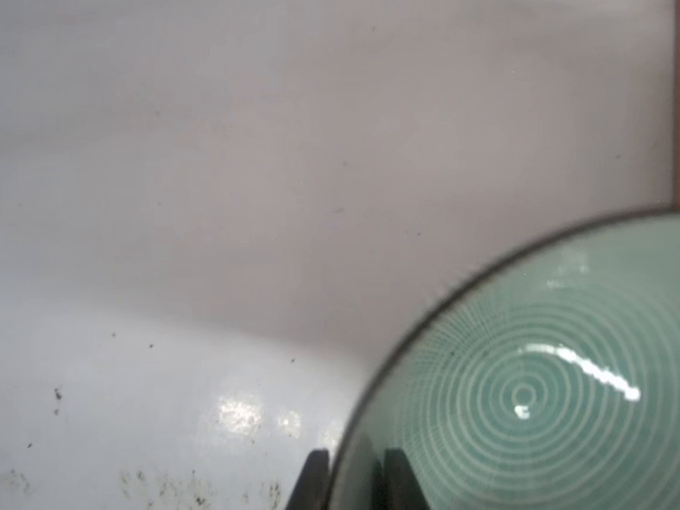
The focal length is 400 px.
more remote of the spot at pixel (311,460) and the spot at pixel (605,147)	the spot at pixel (605,147)
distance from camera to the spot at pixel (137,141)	4.6 inches
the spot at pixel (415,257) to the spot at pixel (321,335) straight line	1.5 inches
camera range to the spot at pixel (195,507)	5.4 inches
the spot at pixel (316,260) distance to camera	4.8 inches
